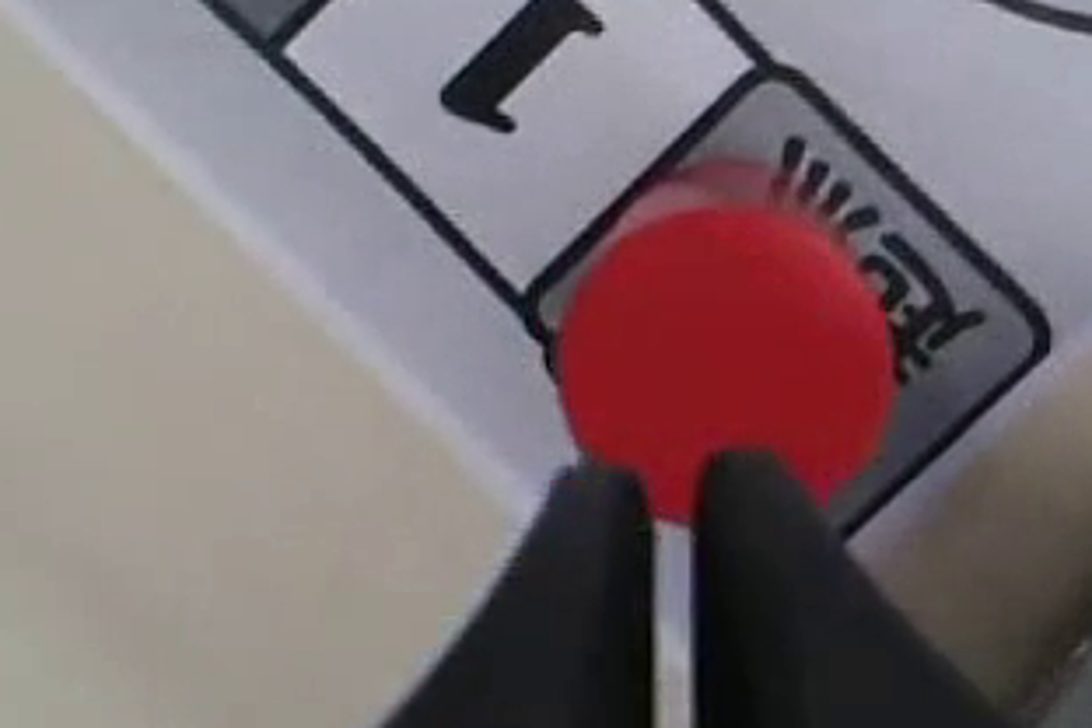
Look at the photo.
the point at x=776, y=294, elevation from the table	5cm
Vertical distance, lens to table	22cm
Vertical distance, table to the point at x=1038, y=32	0cm
